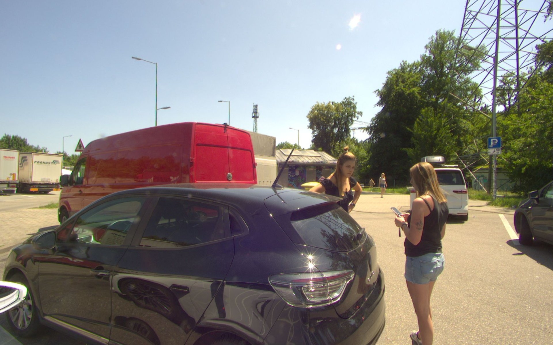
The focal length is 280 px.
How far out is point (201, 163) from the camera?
505 cm

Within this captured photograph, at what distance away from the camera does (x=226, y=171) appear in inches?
216

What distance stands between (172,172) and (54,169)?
31225 millimetres

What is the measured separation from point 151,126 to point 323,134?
60.7m

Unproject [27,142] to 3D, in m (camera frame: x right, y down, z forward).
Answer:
(-61.14, -8.37, 69.24)

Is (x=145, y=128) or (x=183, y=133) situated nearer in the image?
(x=183, y=133)

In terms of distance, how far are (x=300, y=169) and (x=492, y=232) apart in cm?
2213

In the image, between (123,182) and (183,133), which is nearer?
(183,133)

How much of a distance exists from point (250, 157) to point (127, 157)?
266 centimetres

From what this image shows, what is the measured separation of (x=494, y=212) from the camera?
12672 mm

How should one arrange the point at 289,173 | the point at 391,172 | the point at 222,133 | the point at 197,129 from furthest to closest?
the point at 391,172 → the point at 289,173 → the point at 222,133 → the point at 197,129

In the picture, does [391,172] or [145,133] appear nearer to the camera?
[145,133]

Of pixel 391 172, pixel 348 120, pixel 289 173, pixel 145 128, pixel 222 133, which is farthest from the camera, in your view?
pixel 348 120

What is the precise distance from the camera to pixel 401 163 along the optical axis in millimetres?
49436

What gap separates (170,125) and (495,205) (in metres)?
17.1

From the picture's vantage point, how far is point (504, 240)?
6.94 m

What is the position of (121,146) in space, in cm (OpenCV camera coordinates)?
(-346, -67, 633)

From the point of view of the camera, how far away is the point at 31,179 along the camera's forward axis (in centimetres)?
2715

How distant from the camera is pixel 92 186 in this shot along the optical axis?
23.0 ft

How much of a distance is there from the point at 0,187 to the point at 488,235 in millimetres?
34223

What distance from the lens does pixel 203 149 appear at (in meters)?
5.12

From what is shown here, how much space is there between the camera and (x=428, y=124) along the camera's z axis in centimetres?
3253

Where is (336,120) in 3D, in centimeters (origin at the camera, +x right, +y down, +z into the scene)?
(1331, -1230, 6348)
